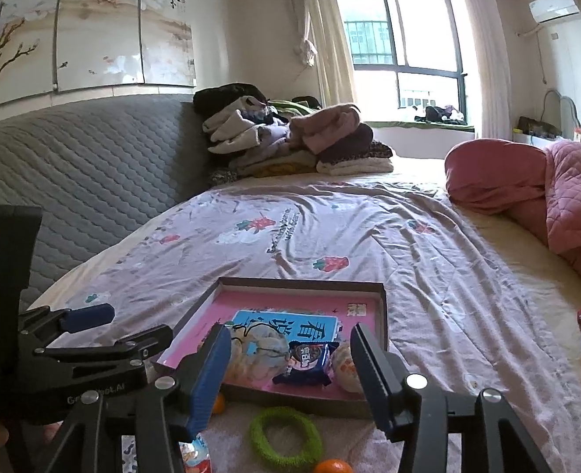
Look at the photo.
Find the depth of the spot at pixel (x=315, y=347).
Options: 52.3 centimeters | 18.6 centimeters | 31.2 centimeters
31.2 centimeters
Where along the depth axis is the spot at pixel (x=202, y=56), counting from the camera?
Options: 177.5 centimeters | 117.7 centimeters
177.5 centimeters
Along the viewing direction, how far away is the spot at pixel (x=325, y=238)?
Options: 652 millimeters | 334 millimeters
652 millimeters
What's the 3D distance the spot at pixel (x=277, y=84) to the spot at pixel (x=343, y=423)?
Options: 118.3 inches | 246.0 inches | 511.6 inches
118.3 inches
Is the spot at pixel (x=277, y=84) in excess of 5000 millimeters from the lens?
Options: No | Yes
No
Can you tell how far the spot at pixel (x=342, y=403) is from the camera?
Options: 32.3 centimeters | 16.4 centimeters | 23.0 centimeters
23.0 centimeters
